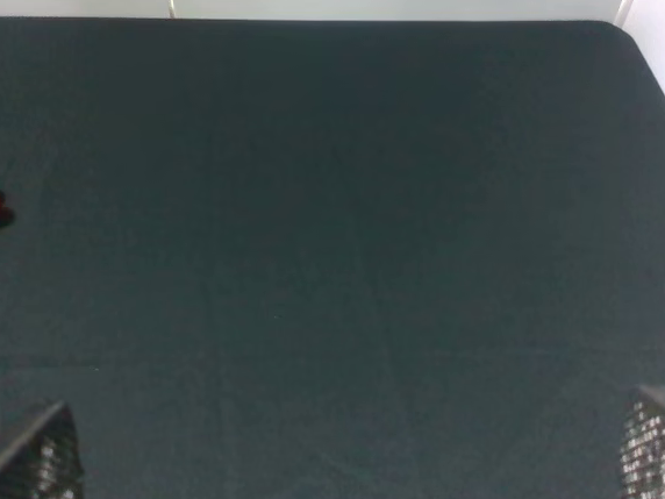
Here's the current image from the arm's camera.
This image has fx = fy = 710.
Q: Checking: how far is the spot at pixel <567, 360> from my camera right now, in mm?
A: 431
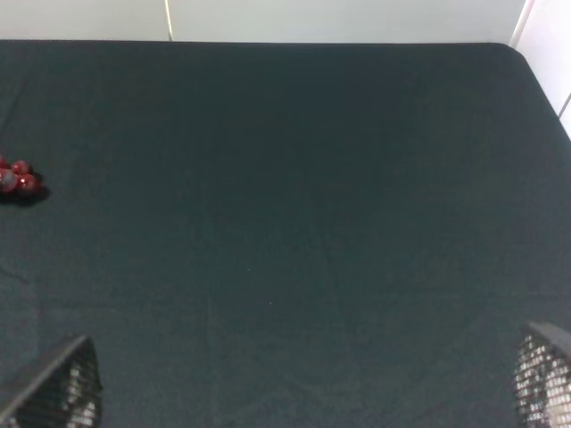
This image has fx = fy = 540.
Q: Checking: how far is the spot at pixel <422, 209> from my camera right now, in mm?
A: 494
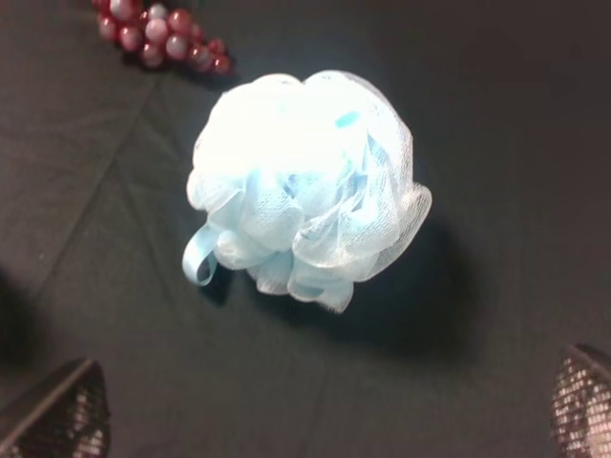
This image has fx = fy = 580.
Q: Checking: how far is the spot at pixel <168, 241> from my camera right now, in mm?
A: 405
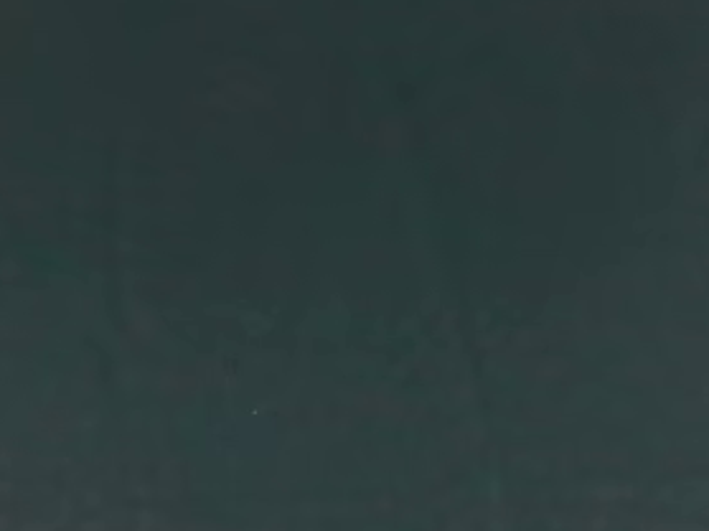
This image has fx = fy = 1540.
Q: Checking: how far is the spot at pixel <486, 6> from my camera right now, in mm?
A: 562
